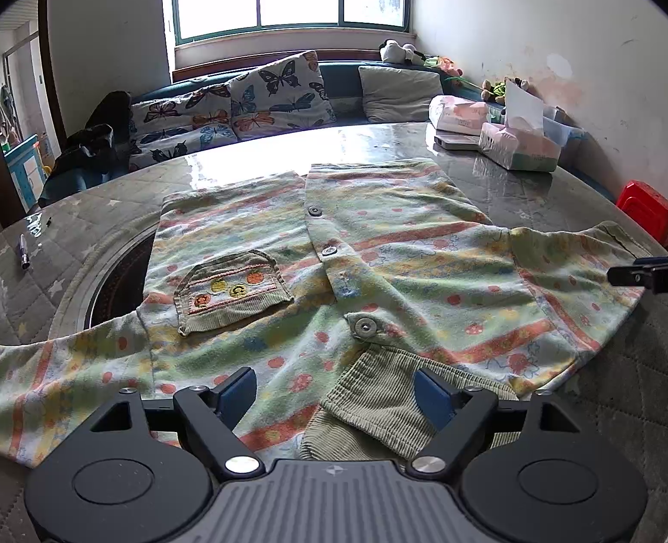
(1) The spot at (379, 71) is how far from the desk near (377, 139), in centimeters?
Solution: 168.4 cm
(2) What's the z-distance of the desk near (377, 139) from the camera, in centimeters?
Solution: 49.5 cm
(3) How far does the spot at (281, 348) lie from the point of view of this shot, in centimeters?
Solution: 19.1 cm
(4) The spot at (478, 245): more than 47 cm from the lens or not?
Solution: No
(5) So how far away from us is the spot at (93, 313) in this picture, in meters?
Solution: 0.214 m
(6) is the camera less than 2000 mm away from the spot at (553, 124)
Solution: Yes
